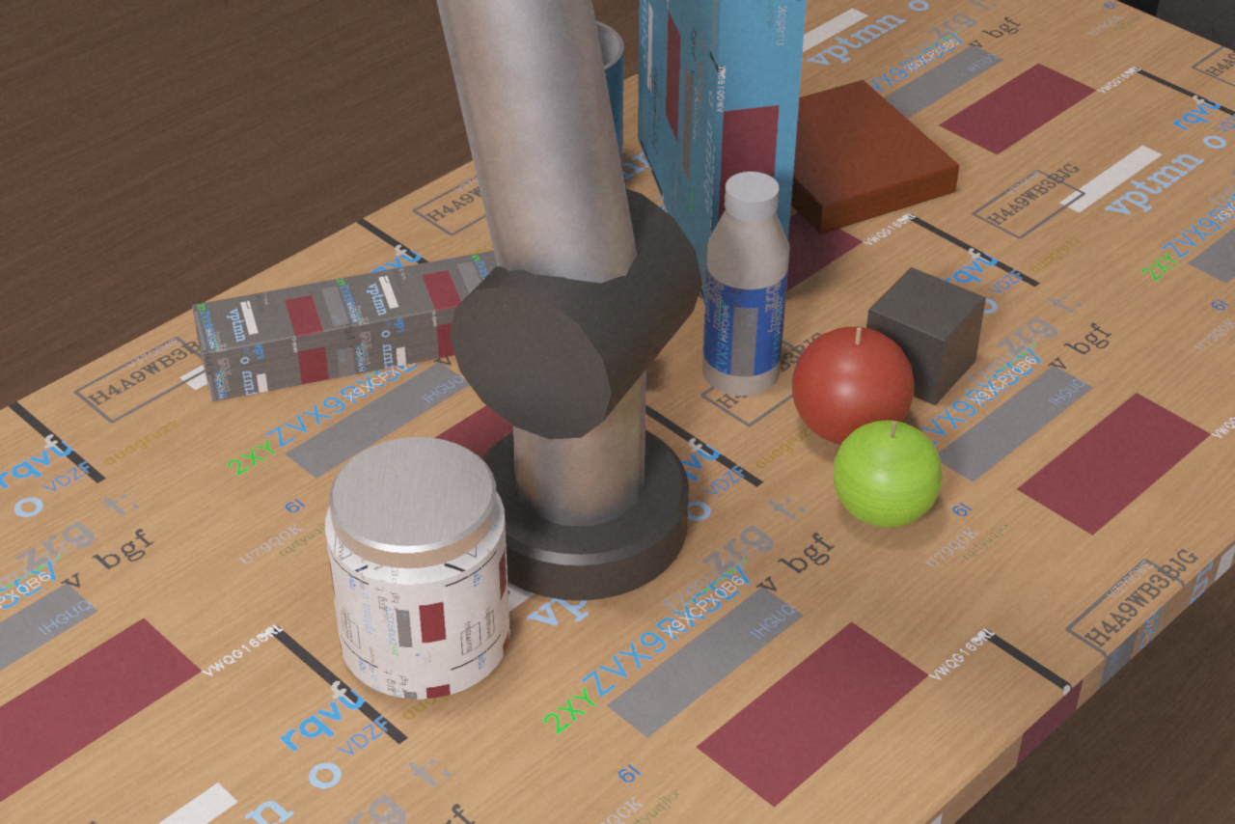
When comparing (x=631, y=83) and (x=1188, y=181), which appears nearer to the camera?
(x=1188, y=181)

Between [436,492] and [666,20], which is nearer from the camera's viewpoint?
[436,492]

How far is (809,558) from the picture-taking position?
108.9 centimetres

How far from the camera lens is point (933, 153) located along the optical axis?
1.34 m

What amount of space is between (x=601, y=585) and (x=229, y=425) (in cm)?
26.3

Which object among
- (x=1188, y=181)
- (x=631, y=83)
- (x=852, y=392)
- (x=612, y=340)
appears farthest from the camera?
(x=631, y=83)

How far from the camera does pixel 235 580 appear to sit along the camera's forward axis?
1.07 m

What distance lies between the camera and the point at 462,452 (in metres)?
0.99

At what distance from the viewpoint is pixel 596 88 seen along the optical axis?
2.999ft

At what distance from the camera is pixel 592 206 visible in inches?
36.87

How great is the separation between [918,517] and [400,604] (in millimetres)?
302

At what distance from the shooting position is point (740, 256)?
1127mm

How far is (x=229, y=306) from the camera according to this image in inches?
46.93

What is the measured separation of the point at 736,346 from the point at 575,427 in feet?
0.69

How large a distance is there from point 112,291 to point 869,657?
1796mm

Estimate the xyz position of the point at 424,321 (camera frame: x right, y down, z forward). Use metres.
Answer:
(-0.116, -0.054, 1.193)

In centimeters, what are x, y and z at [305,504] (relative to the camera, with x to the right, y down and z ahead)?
(-17.6, 5.2, 111.9)

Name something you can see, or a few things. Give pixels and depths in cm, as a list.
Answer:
- block (930, 329): 115.9 cm
- jar (419, 567): 94.7 cm
